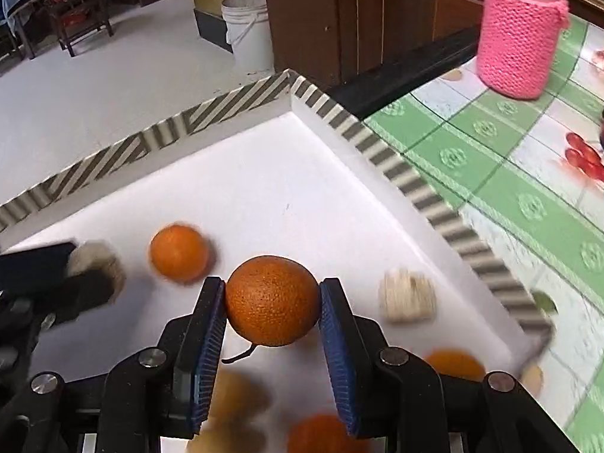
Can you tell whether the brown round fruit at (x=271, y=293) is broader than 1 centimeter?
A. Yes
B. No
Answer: A. Yes
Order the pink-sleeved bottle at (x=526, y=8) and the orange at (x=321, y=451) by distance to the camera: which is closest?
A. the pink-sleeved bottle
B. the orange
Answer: B. the orange
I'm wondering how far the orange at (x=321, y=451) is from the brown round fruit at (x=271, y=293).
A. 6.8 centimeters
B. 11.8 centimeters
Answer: A. 6.8 centimeters
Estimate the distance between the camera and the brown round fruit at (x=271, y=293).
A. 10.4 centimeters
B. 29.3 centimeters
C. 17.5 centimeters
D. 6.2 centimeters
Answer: A. 10.4 centimeters
